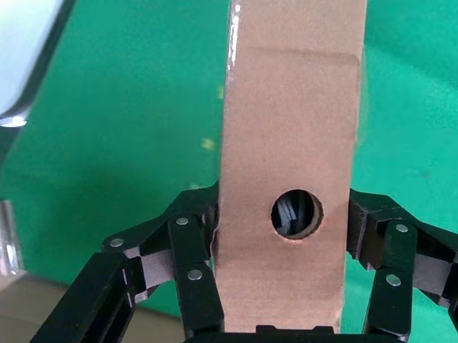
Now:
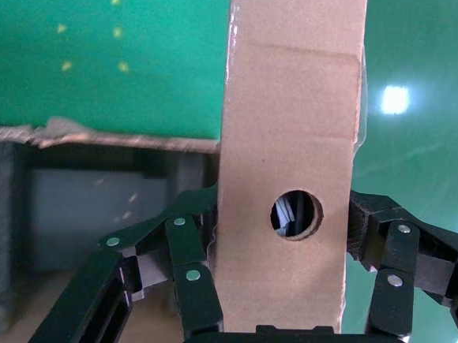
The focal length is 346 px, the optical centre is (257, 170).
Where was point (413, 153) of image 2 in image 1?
out of view
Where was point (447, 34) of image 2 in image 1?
out of view
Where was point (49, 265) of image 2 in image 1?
out of view
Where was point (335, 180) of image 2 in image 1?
moved
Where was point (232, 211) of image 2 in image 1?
moved
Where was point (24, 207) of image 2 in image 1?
out of view
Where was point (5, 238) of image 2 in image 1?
out of view
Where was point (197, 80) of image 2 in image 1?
hidden
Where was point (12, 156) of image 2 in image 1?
out of view
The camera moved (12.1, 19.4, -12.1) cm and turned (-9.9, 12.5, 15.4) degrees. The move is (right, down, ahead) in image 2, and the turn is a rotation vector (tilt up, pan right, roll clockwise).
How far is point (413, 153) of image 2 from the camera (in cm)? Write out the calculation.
In image 1: out of view, so can't triangulate
Depth ≈ 72.4 cm
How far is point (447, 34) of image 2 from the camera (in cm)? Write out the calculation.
In image 1: out of view, so can't triangulate
Depth ≈ 72.0 cm
